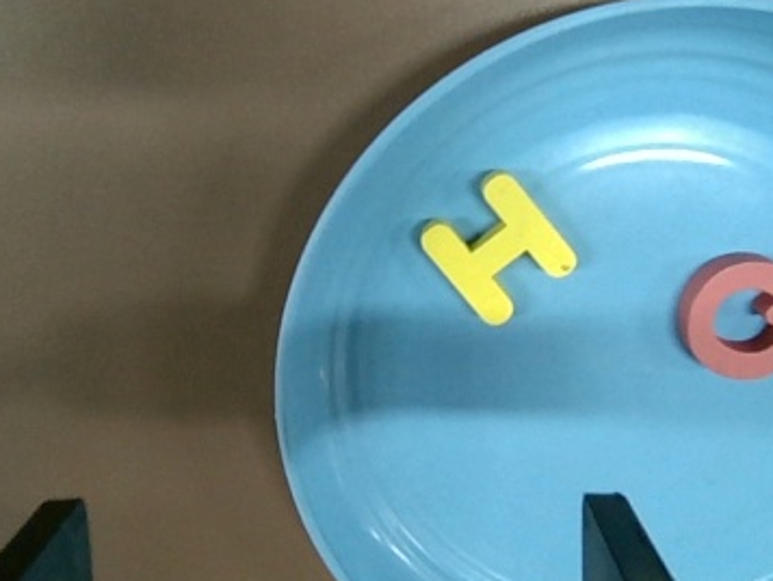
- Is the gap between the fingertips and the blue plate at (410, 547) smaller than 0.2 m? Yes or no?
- Yes
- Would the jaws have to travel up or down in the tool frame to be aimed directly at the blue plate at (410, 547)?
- Down
